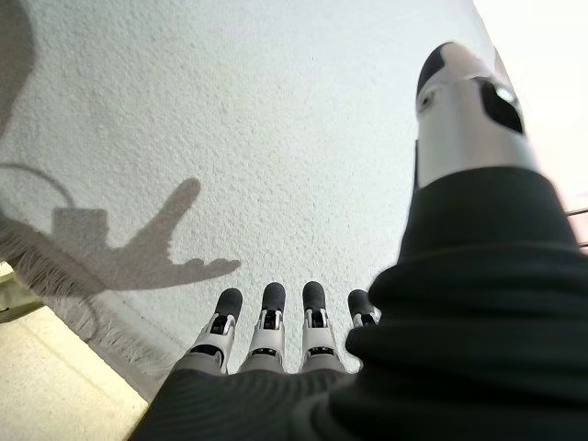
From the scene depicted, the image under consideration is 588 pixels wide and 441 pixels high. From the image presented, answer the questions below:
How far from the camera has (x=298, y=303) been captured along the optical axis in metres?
0.283

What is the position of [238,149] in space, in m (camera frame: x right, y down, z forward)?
(-0.044, -0.069, 0.263)

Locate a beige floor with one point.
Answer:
[56,386]

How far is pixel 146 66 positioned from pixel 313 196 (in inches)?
7.39

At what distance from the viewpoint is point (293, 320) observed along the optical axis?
0.285 metres

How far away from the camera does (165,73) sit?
0.820 feet

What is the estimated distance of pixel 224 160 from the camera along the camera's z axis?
0.862 ft

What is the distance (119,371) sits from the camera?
0.290 metres

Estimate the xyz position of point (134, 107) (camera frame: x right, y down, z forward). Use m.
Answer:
(-0.134, -0.103, 0.252)

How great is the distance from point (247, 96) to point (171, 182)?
0.106 metres

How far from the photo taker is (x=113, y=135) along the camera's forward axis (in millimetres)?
253

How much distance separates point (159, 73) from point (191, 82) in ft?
0.092

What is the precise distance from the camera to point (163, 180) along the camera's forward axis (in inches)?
10.24

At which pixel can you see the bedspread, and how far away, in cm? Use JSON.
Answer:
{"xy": [229, 119], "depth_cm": 26.0}

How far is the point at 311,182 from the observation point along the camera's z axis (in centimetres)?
27.5

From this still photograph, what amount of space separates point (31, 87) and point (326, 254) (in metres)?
0.303
